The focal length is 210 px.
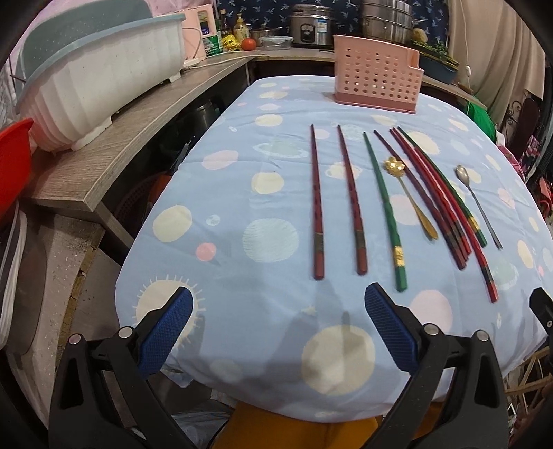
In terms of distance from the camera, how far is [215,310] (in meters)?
0.148

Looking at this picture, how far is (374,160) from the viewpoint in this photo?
24.1 centimetres

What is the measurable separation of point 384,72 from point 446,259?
351 mm

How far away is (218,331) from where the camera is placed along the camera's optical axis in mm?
138

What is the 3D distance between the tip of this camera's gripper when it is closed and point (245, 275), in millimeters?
42

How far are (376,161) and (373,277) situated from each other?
15.6cm

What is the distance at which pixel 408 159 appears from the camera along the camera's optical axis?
24.4 centimetres

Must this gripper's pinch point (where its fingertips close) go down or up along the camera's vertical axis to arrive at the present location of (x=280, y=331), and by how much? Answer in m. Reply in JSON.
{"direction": "down", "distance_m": 0.041}

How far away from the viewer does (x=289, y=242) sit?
0.180 meters

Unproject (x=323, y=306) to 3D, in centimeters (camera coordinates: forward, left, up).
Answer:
(14.5, -3.4, -6.0)

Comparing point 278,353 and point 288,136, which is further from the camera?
point 288,136

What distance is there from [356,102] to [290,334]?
41.9cm

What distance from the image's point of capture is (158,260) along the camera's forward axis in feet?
0.578

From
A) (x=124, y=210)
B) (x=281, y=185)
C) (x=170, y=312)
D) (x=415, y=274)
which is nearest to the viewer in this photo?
(x=170, y=312)

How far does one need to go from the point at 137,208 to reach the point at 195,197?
418mm

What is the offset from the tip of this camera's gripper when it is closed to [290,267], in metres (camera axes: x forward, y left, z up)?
(0.036, -0.011, 0.000)

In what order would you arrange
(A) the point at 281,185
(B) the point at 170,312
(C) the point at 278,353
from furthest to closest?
(A) the point at 281,185
(C) the point at 278,353
(B) the point at 170,312

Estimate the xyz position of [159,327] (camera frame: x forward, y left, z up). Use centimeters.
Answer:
(7.2, 5.0, -4.4)

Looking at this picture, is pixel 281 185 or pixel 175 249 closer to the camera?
pixel 175 249

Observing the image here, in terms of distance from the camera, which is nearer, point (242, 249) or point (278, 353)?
point (278, 353)

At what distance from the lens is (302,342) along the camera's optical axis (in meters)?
0.130

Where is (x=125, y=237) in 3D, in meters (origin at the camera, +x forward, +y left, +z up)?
(0.259, 0.226, -0.020)

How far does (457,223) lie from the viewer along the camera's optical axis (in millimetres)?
170

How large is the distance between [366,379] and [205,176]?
259 mm

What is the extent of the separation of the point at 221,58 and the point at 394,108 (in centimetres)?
55.6

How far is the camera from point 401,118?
32.2 cm

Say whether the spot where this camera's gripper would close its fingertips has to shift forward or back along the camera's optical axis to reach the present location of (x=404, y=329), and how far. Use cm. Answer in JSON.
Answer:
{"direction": "back", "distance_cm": 6.3}
